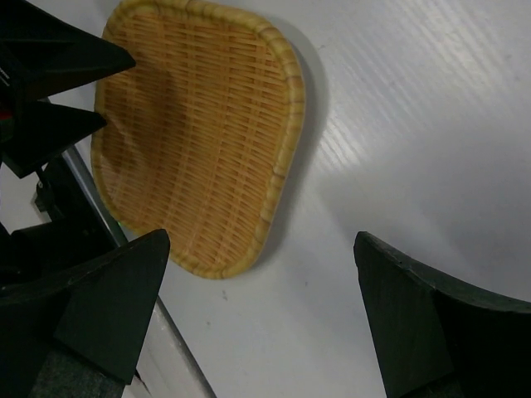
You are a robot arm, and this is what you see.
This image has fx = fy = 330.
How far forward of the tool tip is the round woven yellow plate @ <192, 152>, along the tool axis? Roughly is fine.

About 4 in, forward only.

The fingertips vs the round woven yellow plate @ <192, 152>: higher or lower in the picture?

The fingertips are lower in the picture.

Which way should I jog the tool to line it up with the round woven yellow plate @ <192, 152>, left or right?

The round woven yellow plate @ <192, 152>? left.

